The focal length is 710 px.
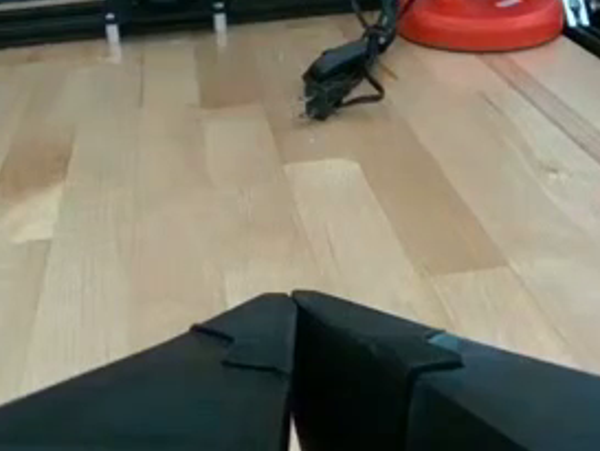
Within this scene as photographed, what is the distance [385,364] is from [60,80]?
25.19 inches

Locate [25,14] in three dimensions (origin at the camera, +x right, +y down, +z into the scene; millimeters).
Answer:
(-294, -226, 726)

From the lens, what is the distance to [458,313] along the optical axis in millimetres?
354

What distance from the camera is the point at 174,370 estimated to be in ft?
0.215

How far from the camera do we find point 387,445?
0.072 metres

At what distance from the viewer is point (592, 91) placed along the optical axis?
60.0 cm

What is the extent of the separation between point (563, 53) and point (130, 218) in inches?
17.97

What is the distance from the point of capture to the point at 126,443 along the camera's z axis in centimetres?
4.8

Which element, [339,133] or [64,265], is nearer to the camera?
[64,265]

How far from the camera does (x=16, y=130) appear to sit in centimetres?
55.0

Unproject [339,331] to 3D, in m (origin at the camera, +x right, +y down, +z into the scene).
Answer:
(0.004, 0.012, 0.083)

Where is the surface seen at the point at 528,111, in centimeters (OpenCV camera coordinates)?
(17.6, -9.0, 57.1)

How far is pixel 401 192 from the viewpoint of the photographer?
0.460 m

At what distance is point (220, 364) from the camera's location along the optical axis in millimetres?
69

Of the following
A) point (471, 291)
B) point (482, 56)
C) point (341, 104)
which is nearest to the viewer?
point (471, 291)

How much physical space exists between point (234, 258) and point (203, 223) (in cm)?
4.4

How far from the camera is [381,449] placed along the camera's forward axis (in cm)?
7.3

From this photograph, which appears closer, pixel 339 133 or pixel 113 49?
pixel 339 133

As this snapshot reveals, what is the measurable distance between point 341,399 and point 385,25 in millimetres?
593

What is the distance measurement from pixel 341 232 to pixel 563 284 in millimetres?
120

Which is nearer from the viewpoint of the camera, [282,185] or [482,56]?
[282,185]

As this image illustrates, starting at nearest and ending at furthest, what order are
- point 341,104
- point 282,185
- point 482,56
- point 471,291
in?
point 471,291
point 282,185
point 341,104
point 482,56

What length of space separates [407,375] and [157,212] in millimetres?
383
